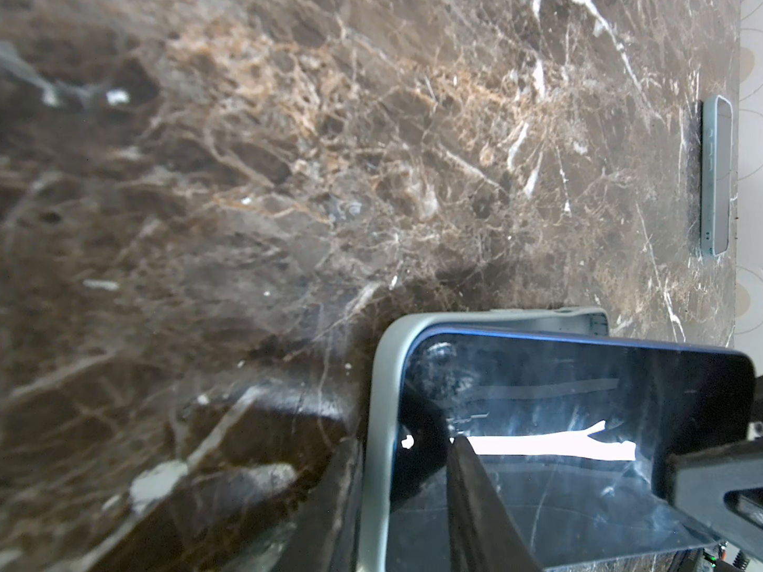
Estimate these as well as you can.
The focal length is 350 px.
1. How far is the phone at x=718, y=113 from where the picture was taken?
34.1 cm.
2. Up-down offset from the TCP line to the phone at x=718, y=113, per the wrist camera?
Up by 5.2 cm.
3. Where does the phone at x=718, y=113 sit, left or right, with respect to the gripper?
Right.
